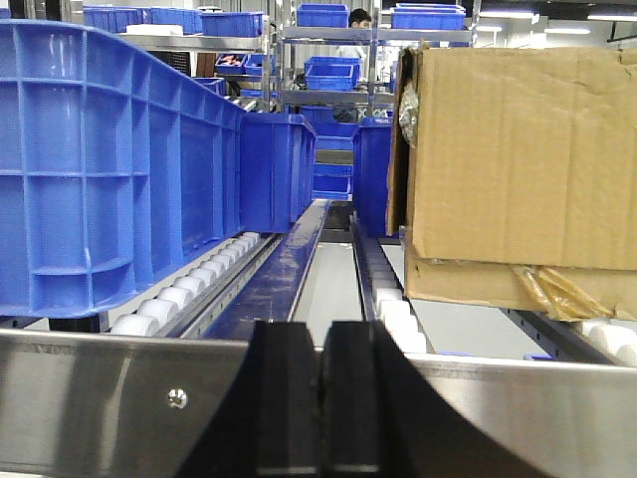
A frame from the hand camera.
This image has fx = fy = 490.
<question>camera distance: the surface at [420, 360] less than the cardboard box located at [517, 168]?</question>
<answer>yes</answer>
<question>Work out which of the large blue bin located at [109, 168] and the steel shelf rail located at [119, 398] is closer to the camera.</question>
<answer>steel shelf rail</answer>
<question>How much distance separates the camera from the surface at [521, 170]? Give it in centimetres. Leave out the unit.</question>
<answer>36.1</answer>
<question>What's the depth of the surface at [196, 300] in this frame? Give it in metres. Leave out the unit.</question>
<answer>0.406</answer>
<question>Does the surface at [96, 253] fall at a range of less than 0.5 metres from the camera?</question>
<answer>yes</answer>
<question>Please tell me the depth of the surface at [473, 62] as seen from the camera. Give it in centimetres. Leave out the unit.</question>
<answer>35.8</answer>
